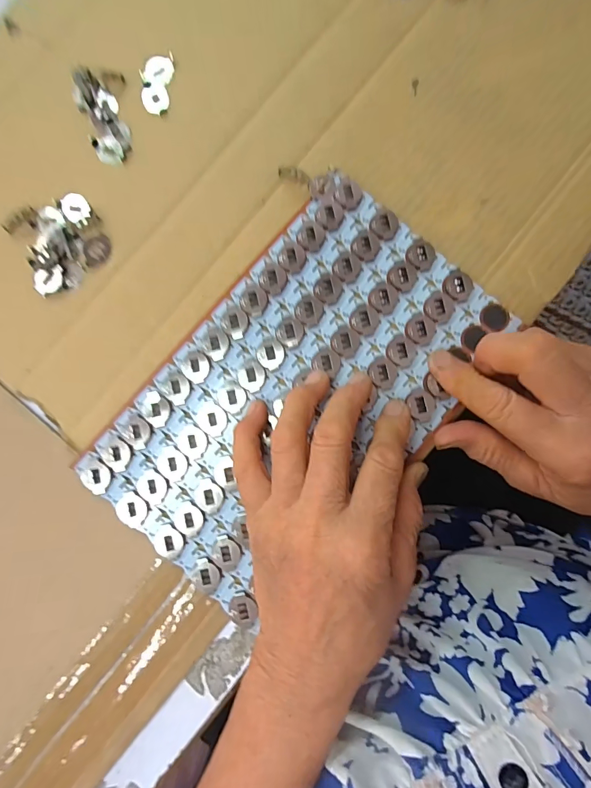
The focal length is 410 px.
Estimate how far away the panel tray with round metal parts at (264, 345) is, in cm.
25.1
